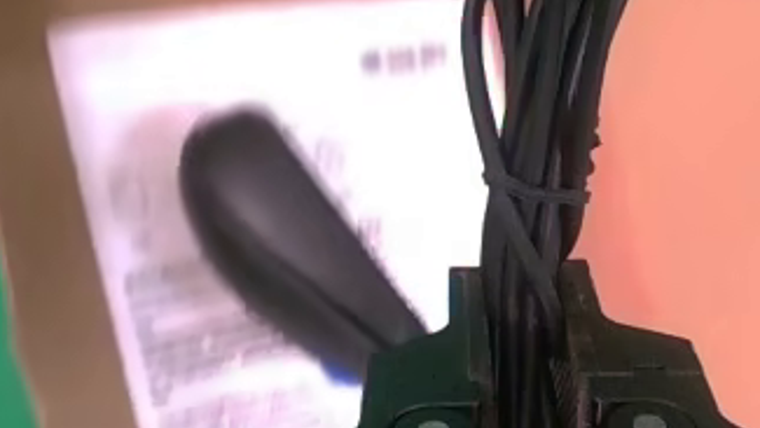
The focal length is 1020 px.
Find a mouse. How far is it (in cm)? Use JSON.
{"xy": [279, 225], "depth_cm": 30.6}
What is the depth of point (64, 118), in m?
0.291
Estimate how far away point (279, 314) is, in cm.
31.1
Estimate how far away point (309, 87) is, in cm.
32.9
